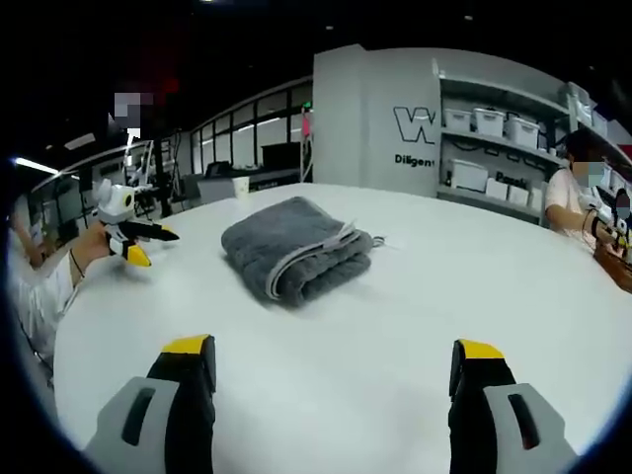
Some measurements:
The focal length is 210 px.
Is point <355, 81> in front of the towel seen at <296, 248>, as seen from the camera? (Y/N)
N.
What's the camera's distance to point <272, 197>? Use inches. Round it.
Roughly 32 inches from the viewpoint.
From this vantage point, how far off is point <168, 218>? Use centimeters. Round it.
Depth: 59 centimeters.
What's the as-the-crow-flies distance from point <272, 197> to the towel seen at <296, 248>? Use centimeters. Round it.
roughly 65 centimeters
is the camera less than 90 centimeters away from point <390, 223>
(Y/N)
Y.
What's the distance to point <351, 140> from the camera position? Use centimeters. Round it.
Maybe 241 centimeters.
